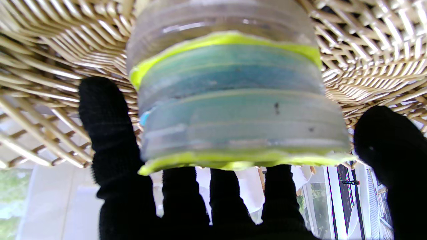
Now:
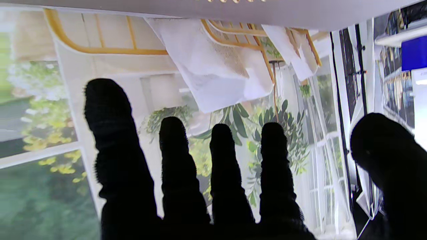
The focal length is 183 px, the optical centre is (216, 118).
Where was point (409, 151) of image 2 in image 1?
on the gripper
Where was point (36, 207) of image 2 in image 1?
out of view
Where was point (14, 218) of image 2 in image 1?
out of view
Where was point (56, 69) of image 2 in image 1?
[29, 176]
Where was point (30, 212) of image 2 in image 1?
out of view
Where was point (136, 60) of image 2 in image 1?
hidden
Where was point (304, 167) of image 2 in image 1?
out of view
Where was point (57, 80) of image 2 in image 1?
[24, 189]
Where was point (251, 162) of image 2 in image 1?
out of view
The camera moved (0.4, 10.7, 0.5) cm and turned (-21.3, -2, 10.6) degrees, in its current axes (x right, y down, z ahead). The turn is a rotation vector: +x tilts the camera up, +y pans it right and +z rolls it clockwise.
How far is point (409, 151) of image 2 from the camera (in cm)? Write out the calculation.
Same point in image 1: it moves with the camera, so can't triangulate
Estimated depth ~ 5.5 cm
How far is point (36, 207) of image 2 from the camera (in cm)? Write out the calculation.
Same point in image 1: out of view, so can't triangulate
Estimated depth ~ 26.1 cm
